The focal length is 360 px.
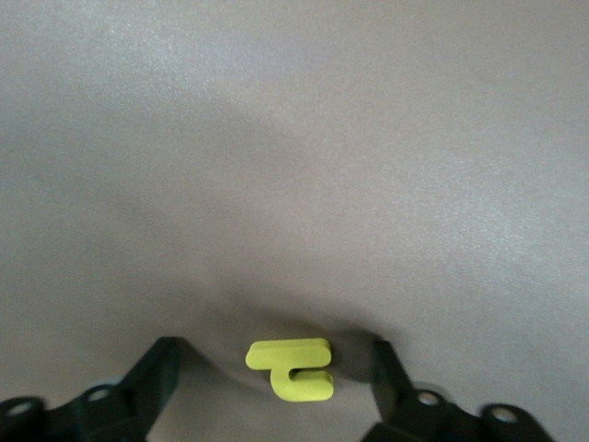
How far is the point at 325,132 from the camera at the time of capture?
0.135 m

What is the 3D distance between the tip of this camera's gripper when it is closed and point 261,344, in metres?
0.026

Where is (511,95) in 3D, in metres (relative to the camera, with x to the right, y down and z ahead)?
(0.080, -0.048, 0.132)

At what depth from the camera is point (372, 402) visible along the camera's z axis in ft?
0.489

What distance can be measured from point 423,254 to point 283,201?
59mm

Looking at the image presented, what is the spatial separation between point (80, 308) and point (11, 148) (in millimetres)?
68

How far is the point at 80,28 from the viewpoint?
0.132m

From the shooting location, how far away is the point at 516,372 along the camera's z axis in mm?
146

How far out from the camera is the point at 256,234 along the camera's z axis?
14.0cm

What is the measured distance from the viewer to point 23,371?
5.89 inches

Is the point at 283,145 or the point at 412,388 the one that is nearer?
the point at 412,388

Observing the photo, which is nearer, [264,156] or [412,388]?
[412,388]

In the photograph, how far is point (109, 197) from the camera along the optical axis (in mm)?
140

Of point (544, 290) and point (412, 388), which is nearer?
point (412, 388)

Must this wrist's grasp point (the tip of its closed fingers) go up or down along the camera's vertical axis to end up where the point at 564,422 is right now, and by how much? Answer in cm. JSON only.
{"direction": "down", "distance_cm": 2.0}

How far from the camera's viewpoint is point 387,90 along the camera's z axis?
0.133m

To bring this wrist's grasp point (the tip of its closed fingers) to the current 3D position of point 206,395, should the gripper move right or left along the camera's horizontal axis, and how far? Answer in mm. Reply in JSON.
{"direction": "left", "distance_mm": 28}

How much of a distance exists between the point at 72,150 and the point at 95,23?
4.8cm

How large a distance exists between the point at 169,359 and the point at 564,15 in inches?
7.76

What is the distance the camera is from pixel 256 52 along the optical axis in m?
0.132

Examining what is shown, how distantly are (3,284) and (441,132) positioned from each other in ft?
0.607

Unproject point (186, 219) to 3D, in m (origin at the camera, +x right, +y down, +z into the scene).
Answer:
(-0.044, -0.002, 0.140)

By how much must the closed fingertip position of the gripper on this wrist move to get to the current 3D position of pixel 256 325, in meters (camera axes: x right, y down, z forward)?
(-0.006, -0.021, -0.019)

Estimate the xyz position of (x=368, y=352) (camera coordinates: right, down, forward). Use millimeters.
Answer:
(29, 52, 146)

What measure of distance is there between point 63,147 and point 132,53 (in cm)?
4.5
